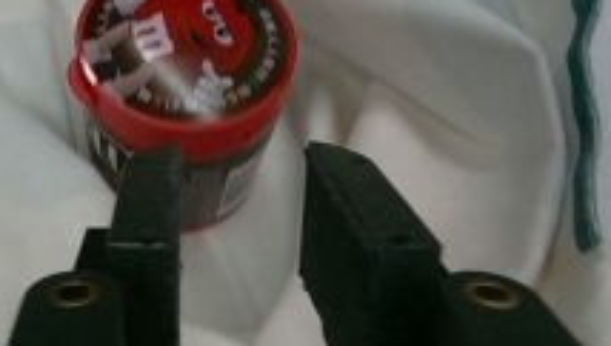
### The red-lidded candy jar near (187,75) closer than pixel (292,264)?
yes

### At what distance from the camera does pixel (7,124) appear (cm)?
18.7 centimeters

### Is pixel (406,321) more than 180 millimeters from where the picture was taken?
no

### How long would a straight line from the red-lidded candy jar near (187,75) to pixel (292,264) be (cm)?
9.0 centimeters

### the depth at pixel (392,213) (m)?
0.087 meters

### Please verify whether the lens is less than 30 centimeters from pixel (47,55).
yes

